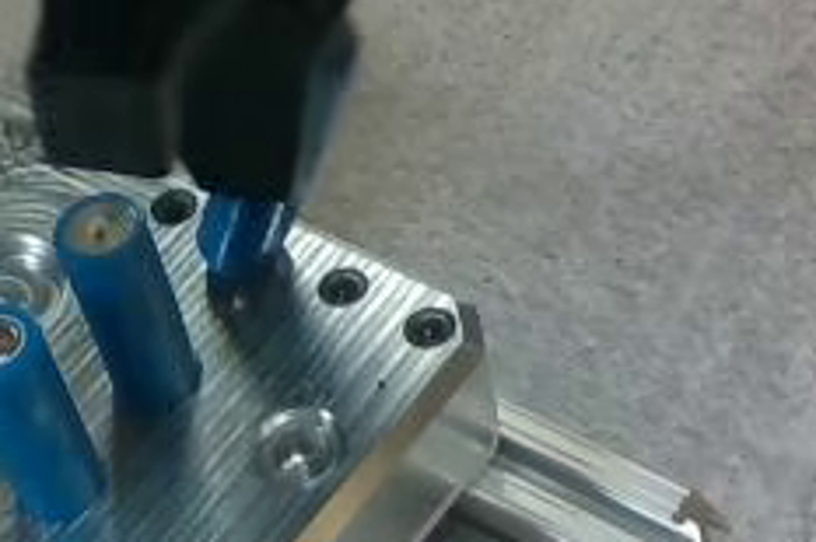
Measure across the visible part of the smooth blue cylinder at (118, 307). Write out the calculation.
Physical span ≈ 1.8 cm
Endpoints: (88, 319), (173, 287)
Span in the image = √((173 - 88)² + (319 - 287)²) = 91 px
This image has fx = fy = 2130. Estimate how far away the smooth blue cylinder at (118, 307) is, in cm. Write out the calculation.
Depth = focal length · physical span / span in the image = 2130 · 1.8 / 91 = 42.1 cm
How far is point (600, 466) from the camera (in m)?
0.441
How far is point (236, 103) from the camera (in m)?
0.380
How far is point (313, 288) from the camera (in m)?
0.439
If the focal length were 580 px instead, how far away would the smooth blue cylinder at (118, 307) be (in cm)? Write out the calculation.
Depth = focal length · physical span / span in the image = 580 · 1.8 / 91 = 11.5 cm
